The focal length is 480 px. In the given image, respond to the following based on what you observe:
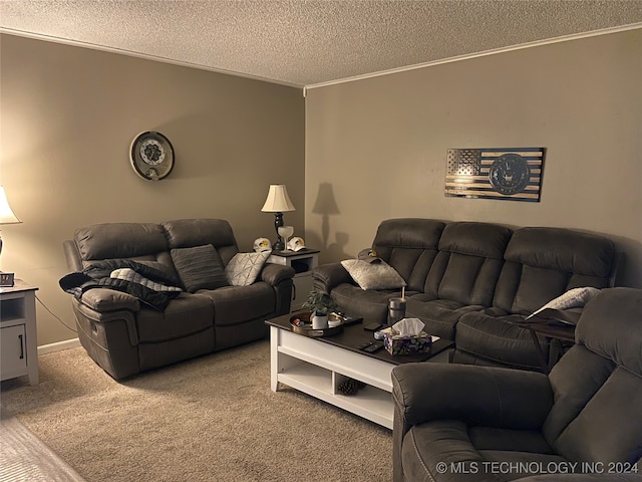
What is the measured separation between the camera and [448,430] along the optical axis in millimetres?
1782

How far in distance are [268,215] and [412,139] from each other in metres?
1.79

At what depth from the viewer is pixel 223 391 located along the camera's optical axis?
3148mm

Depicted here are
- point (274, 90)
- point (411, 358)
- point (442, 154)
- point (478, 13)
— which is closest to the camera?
point (411, 358)

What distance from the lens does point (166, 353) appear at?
3438 millimetres

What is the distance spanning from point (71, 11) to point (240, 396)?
2.69 m

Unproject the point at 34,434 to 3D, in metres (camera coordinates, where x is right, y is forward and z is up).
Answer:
(-1.54, 2.60, -1.04)

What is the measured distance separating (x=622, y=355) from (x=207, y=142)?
395 cm

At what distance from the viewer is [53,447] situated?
2.47 metres

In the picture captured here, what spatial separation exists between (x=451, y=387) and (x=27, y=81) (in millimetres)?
3668

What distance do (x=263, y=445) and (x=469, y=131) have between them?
3063mm

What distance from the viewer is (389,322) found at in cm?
324

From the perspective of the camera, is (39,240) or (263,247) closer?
(39,240)

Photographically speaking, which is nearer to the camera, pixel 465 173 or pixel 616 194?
pixel 616 194

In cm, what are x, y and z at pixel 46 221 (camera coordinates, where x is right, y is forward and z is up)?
(-215, 378, 15)

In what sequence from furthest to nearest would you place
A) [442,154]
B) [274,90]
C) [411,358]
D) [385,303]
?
[274,90], [442,154], [385,303], [411,358]

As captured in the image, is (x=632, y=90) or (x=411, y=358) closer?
(x=411, y=358)

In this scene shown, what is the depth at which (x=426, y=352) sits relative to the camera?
260 centimetres

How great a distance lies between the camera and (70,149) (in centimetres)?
386

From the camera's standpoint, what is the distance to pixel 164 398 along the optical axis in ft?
10.0

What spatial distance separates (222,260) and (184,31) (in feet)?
6.29

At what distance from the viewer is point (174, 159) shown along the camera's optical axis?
4.47 m

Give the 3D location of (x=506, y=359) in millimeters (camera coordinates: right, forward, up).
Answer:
(1129, 2938, -725)
